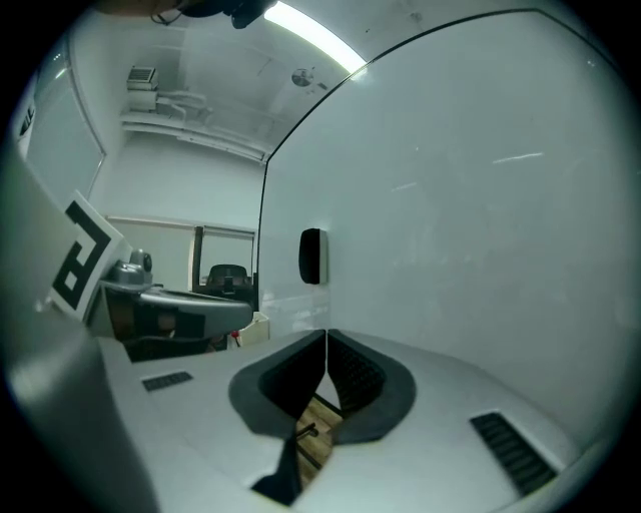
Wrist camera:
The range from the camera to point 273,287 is 0.48 meters.
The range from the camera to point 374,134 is 0.23 meters.
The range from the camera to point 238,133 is 1.51 meters.
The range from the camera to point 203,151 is 1.62 meters.
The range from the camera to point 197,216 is 1.65 meters.
